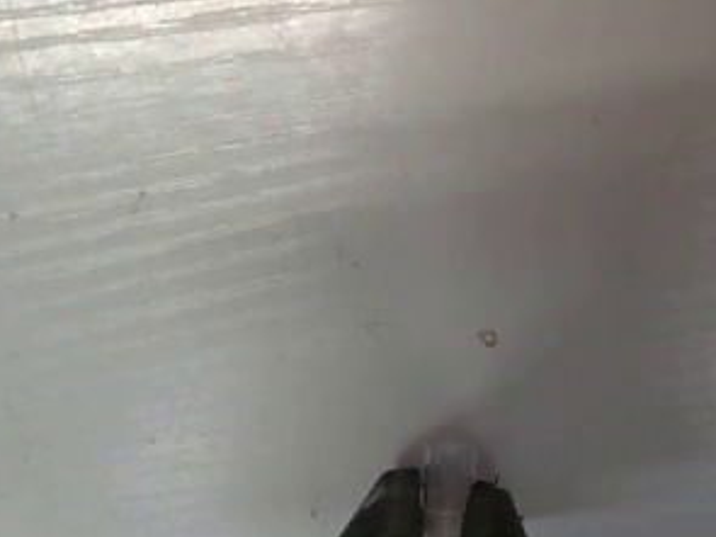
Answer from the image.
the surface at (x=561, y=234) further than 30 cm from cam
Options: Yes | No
No
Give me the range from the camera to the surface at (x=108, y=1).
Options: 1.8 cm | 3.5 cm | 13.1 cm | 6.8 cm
13.1 cm
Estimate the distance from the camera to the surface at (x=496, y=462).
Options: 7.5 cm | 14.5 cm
14.5 cm
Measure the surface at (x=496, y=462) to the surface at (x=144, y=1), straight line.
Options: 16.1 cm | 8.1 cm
8.1 cm
